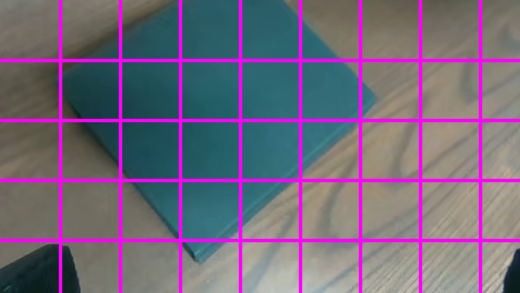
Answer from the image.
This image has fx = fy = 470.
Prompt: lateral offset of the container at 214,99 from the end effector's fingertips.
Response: left by 6cm

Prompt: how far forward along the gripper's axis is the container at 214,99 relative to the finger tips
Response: approx. 28cm

